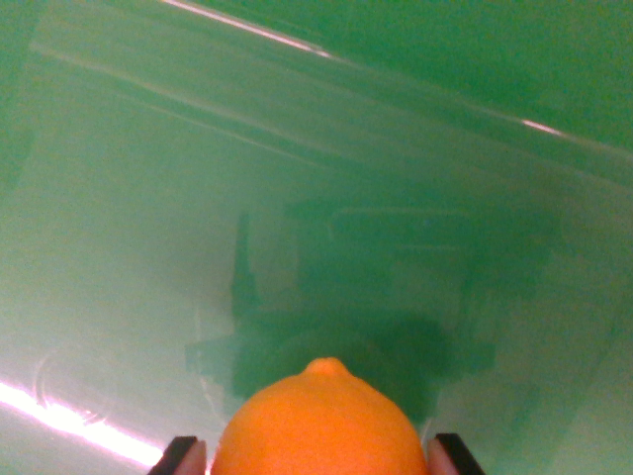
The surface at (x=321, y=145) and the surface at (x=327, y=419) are 7.8cm apart.
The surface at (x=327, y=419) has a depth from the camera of 13.5cm.
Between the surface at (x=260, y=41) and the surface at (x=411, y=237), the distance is 7.1cm.
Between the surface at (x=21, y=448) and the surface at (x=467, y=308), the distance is 13.7cm.
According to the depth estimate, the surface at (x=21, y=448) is 18.0cm from the camera.
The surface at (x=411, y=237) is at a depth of 17.4cm.
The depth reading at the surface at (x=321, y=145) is 17.4cm.
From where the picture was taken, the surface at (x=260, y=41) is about 17.4cm away.
